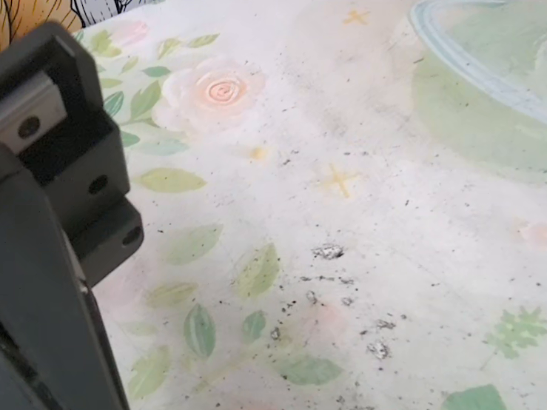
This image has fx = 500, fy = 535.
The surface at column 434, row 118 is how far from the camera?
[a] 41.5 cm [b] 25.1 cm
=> [a] 41.5 cm
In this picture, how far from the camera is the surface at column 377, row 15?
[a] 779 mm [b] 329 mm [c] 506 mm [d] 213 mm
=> [c] 506 mm
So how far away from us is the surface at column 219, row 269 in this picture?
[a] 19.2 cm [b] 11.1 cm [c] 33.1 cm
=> [c] 33.1 cm
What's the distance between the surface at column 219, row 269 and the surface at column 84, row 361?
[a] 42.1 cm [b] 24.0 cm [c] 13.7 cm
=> [b] 24.0 cm
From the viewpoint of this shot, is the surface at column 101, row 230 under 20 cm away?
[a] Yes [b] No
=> [a] Yes
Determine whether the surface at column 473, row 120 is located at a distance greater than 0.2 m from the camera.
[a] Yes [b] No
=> [a] Yes
